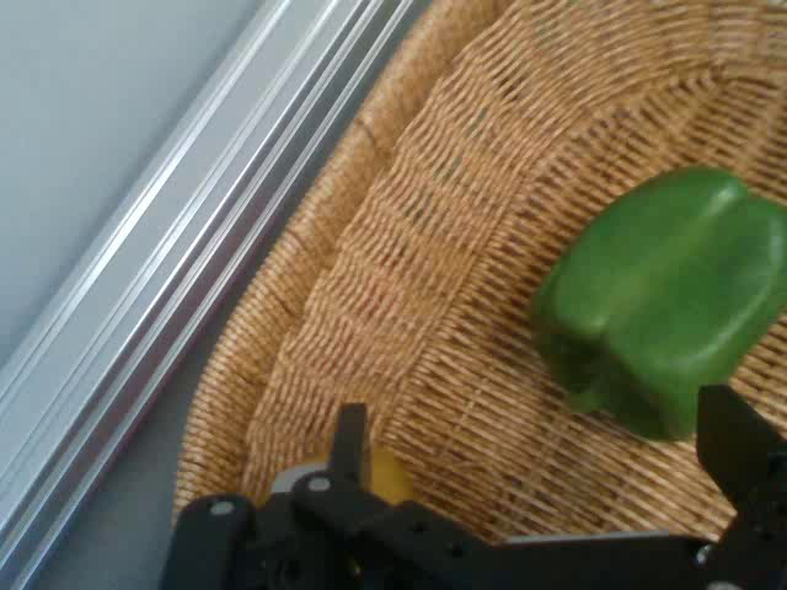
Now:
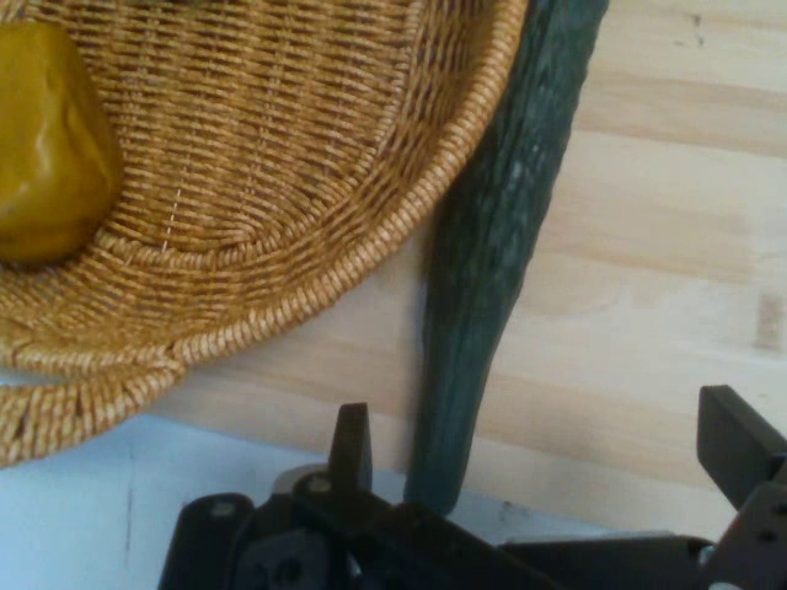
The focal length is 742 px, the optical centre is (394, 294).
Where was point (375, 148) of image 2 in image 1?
out of view
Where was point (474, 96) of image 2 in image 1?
out of view
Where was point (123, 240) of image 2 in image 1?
out of view
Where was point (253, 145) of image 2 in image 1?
out of view
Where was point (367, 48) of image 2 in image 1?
out of view
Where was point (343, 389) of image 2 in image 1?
out of view
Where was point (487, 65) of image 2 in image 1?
out of view
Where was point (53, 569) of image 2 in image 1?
out of view
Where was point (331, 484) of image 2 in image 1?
on the gripper
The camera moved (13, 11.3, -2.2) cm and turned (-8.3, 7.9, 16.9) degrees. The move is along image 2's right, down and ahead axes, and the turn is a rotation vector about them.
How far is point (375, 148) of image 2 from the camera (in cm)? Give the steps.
In image 1: out of view, so can't triangulate
Depth ≈ 28.9 cm
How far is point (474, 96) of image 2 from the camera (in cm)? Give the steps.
In image 1: out of view, so can't triangulate
Depth ≈ 21.3 cm
